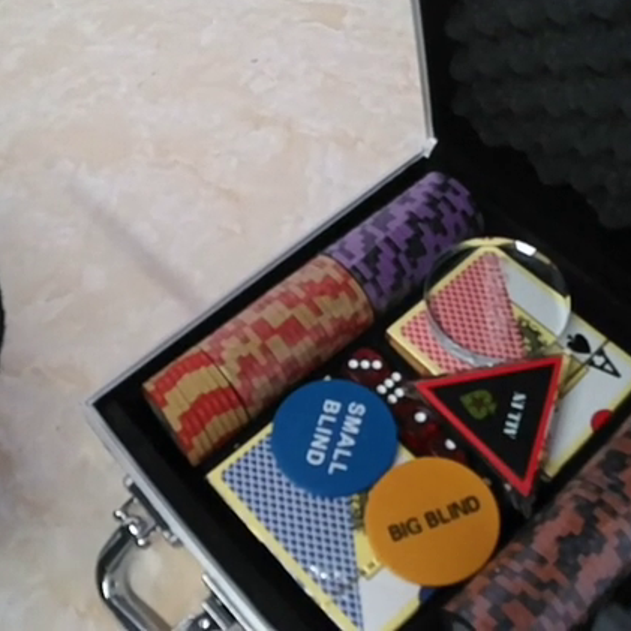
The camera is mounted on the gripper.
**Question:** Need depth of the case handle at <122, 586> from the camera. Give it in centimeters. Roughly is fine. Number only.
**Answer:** 28

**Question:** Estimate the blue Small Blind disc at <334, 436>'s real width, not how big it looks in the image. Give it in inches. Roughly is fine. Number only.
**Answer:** 2

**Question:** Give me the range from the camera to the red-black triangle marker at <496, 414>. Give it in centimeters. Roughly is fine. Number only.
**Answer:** 28

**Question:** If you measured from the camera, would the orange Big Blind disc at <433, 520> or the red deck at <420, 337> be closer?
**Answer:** orange Big Blind disc

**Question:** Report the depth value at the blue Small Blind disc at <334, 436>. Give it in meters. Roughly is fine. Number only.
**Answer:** 0.29

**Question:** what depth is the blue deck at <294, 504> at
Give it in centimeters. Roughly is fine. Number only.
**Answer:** 28

